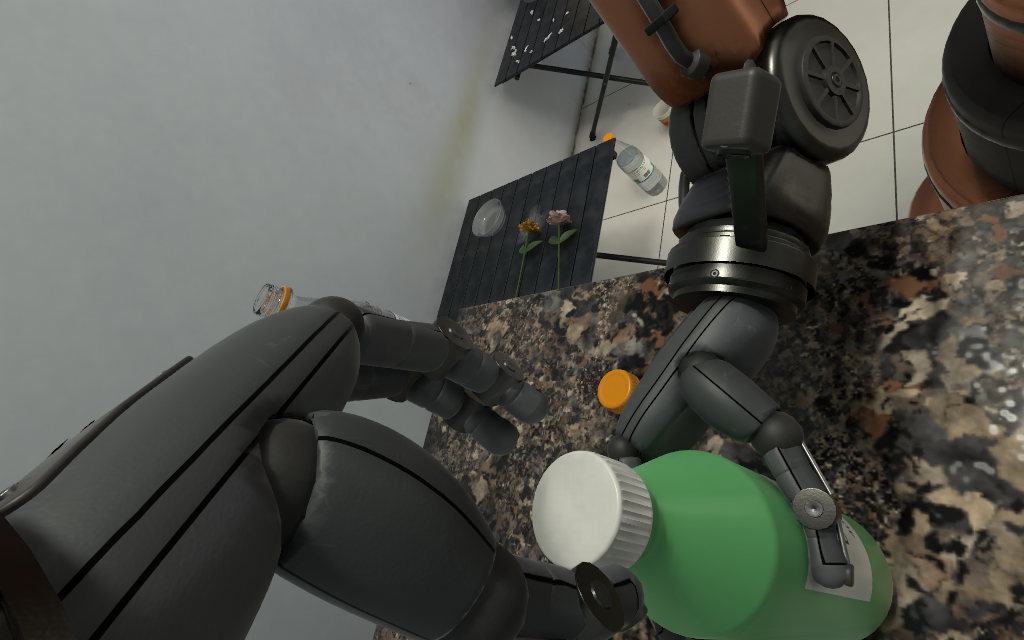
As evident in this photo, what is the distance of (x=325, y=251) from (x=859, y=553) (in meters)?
1.372

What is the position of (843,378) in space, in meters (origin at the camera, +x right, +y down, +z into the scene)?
(0.184, 0.032, 0.302)

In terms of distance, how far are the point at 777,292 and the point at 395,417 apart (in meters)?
1.372

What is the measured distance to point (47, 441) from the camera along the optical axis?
1.000 m

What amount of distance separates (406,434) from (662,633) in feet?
4.492

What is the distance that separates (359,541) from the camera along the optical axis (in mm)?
74

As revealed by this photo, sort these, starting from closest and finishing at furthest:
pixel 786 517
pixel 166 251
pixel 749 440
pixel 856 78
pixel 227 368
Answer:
pixel 227 368 < pixel 786 517 < pixel 749 440 < pixel 856 78 < pixel 166 251

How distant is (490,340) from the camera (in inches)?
21.55

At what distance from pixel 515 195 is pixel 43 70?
1.050 meters

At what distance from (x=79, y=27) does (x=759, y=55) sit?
139.6cm

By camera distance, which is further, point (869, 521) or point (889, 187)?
point (889, 187)

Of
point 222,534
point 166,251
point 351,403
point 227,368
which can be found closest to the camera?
point 222,534

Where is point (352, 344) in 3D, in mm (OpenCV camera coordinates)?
(-31, 5, 106)

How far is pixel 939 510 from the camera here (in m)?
0.252

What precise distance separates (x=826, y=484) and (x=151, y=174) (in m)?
1.361

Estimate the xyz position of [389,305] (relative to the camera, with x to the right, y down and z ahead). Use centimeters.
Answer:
(-34.3, -4.1, 152.6)

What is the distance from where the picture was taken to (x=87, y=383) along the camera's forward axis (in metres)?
1.050

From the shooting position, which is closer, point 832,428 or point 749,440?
point 749,440

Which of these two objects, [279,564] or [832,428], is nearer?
[279,564]

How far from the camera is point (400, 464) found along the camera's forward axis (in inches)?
3.16

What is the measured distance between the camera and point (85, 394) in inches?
41.16

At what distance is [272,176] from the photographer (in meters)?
1.340

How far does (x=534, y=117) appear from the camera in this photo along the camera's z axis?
2.043 m
